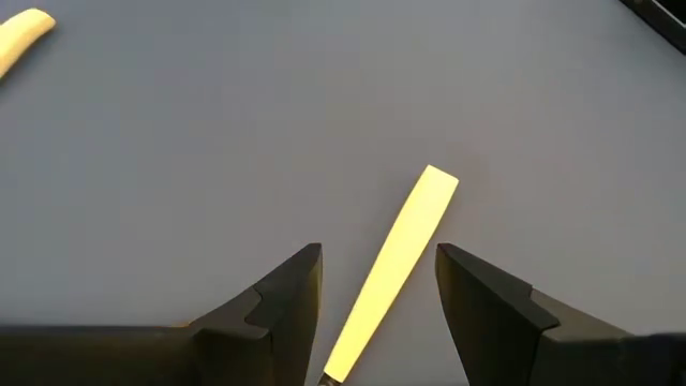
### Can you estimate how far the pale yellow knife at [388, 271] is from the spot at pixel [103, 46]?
24.9 centimeters.

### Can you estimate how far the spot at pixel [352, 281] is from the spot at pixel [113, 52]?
22.8 centimeters.

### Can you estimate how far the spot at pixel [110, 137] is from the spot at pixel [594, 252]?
28.4 centimeters.

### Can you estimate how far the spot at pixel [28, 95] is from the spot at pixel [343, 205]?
22.3 centimeters.

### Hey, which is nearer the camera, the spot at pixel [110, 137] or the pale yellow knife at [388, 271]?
The pale yellow knife at [388, 271].

